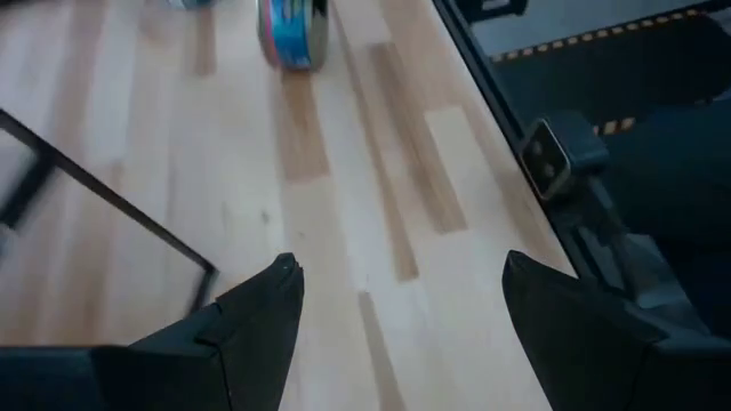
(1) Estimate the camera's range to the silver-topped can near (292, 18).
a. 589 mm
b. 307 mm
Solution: b. 307 mm
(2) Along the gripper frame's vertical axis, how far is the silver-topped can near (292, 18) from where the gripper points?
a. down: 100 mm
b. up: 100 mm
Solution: b. up: 100 mm
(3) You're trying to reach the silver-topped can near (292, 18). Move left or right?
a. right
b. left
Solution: b. left
